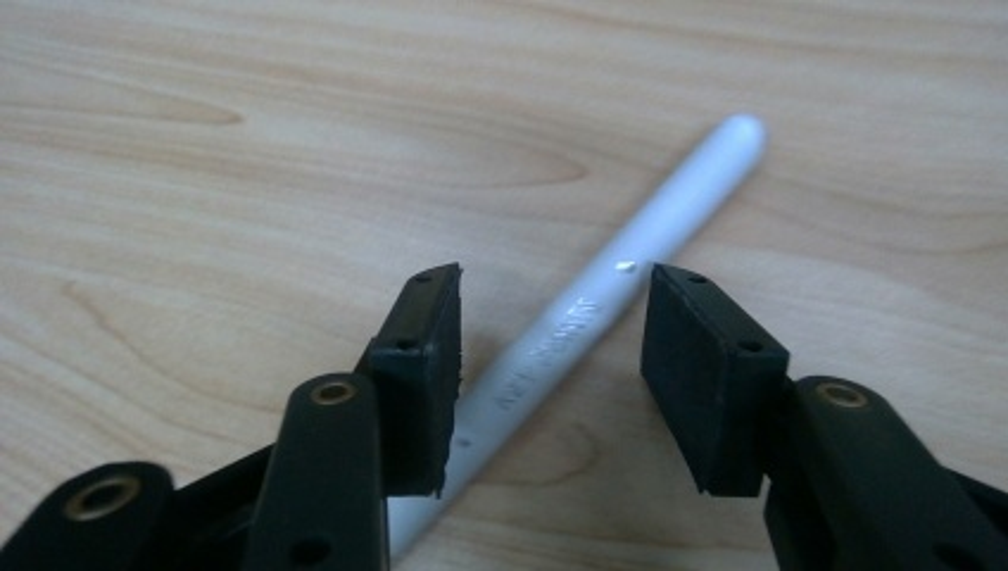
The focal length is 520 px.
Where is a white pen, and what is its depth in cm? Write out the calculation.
Position in the image: (533, 362)
Opposite edges: (545, 310), (588, 349)
Size in pixels = √((588 - 545)² + (349 - 310)²) = 58 px
Physical size ≈ 1.2 cm
Depth = focal length × physical size / size in pixels = 520 × 1.2 / 58 = 10.8 cm
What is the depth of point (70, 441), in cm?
11.9
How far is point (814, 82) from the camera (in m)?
0.13
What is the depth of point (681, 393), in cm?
8.2
